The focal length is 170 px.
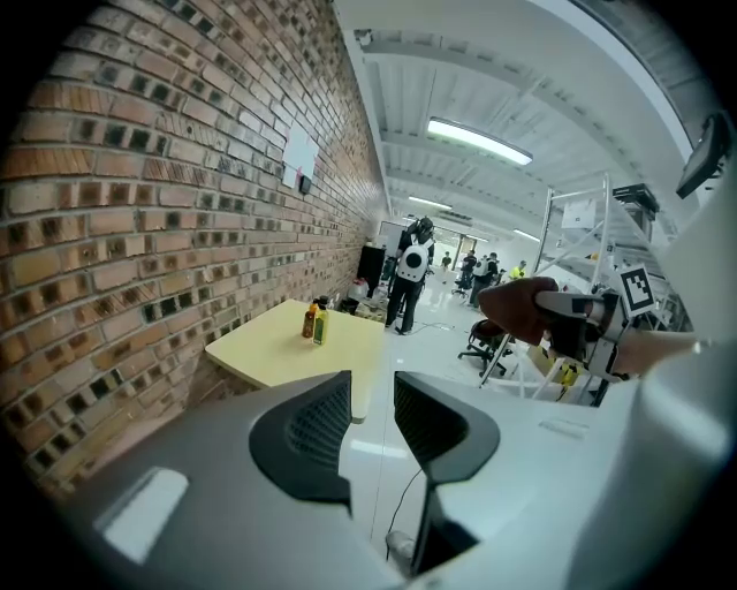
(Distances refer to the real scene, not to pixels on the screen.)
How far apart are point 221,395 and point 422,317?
3.028 metres

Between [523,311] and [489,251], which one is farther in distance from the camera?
[489,251]

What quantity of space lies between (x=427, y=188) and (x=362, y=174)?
2654 millimetres

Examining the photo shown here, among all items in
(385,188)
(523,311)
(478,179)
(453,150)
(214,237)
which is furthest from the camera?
(385,188)

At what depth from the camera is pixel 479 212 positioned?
388.7cm

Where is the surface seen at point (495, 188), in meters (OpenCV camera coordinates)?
(2.660, -2.155, 2.916)

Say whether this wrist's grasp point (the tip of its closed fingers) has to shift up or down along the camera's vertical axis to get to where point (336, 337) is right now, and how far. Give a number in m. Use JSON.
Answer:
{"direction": "down", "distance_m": 0.161}

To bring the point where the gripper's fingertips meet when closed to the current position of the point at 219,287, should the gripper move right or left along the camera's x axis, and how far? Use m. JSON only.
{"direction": "left", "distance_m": 0.554}

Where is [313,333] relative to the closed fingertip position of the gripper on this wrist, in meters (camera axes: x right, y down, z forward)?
(-0.240, 0.126, 0.567)

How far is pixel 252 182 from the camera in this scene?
523 mm

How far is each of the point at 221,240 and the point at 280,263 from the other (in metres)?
0.388

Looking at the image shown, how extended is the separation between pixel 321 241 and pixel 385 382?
52.66 inches

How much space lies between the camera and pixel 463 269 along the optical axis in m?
4.080

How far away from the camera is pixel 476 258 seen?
397.7 cm

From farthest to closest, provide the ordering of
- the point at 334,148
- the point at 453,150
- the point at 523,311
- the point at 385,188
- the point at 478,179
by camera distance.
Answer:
1. the point at 385,188
2. the point at 478,179
3. the point at 453,150
4. the point at 334,148
5. the point at 523,311

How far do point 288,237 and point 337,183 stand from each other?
0.743m

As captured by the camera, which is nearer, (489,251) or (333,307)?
(333,307)

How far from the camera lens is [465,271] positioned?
406.6 centimetres

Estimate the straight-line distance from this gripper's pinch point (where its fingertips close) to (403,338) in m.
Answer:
2.289

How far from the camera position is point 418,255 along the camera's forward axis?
201.6cm

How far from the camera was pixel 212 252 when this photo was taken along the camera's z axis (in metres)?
0.451

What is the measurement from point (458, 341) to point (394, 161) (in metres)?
3.630

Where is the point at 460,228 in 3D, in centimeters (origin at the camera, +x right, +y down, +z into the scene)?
(234.4, -159.8, 413.5)

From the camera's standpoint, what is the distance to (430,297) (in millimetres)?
4325

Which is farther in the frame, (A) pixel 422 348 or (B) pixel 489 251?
(B) pixel 489 251

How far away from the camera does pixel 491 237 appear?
3.999 m

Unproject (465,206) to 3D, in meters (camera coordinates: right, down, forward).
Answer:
(2.487, -2.166, 3.967)
